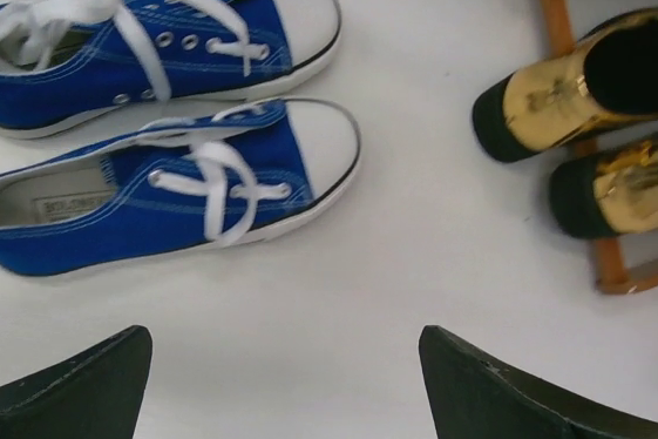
Looking at the front of a transparency of this image, is the loafer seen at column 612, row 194 on the right or left of the blue sneaker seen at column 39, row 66? Answer in JSON.
Answer:
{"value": "right"}
Compared with the loafer, which side edge of the frame is the blue sneaker closer to, left or right? Answer in JSON.
Answer:
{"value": "left"}
If a level laser beam moves upward across the image from its bottom, which of the blue sneaker or the loafer does it cross first? Answer in JSON.
Answer:
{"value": "the loafer"}
If pixels are streamed from the bottom row upward, does the blue sneaker arrive before the loafer? Answer in JSON.
Answer:
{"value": "no"}
